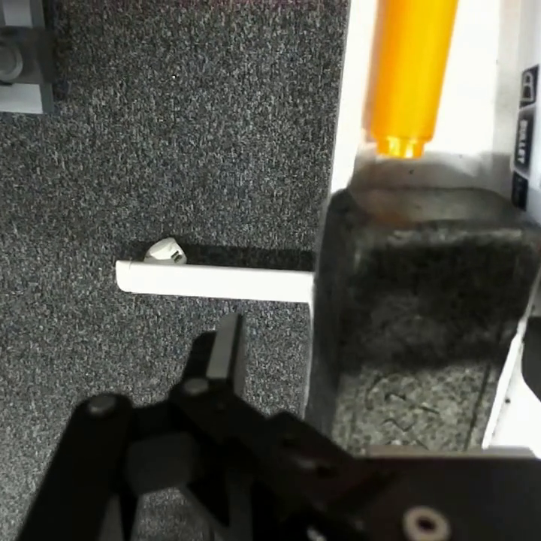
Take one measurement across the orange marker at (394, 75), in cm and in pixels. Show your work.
Actual size ≈ 1.9 cm
Edges: (368, 72), (444, 82)
Size in the image = sqrt((444 - 368)^2 + (82 - 72)^2) = 77 px
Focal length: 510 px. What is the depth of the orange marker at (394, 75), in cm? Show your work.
Distance from the camera = focal length * actual size / size in the image = 510 * 1.9 / 77 = 12.6 cm
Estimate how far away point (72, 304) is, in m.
1.06
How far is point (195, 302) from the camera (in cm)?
106.2
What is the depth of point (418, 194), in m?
0.14
